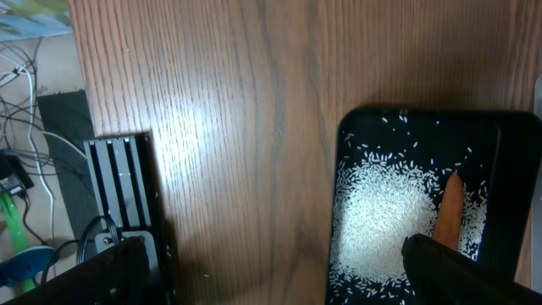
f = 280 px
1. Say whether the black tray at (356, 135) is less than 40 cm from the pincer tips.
yes
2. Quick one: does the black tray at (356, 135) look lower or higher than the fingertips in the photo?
higher
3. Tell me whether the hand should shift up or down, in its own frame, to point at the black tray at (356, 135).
down
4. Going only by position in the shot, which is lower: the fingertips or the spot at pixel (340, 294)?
the spot at pixel (340, 294)
